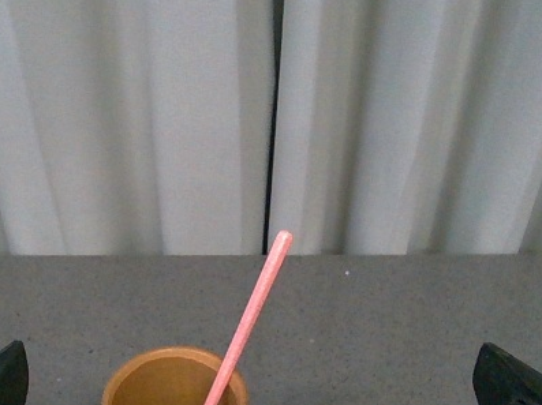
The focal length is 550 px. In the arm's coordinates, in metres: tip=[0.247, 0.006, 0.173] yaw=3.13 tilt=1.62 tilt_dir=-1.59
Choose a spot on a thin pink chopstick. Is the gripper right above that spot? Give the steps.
Thin pink chopstick: pixel (284, 239)
Where the gripper would land: below the picture
Offset right in the picture ≈ 0.037 m
Offset up in the picture ≈ 0.176 m
Picture right, in the arm's axes = (cos(yaw), sin(yaw)) = (cos(3.13), sin(3.13)) = (-1.000, 0.012)
Picture up, in the arm's axes = (-sin(yaw), cos(yaw)) = (-0.012, -1.000)
Move = offset right × picture right + offset up × picture up = 0.037 × (-1.000, 0.012) + 0.176 × (-0.012, -1.000) = (-0.039, -0.176) m
New position = tip + move = (0.247, 0.006) + (-0.039, -0.176) = (0.208, -0.170) m
Distance to move = √((-0.039)² + (-0.176)²) = 0.180 m
Lined up (within 0.02 m)? 0.180 ≥ 0.02, so no
